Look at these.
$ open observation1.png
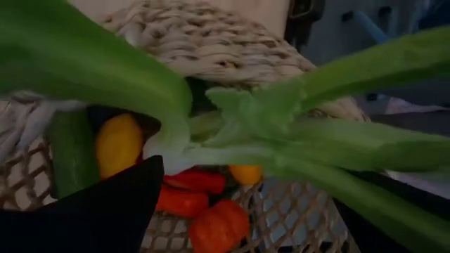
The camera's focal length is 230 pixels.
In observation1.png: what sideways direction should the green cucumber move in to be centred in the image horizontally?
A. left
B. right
B.
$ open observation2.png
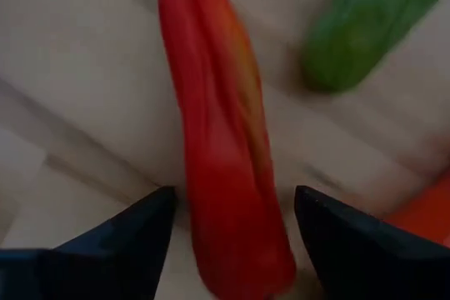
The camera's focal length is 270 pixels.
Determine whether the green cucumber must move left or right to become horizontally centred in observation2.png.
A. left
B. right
A.
